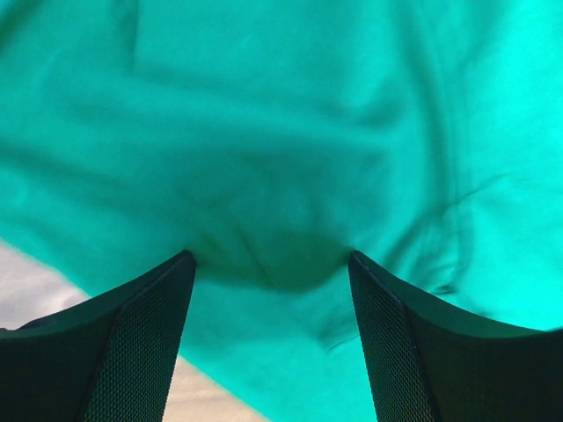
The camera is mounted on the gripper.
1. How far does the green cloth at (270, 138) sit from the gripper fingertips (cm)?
approximately 5.1 centimetres
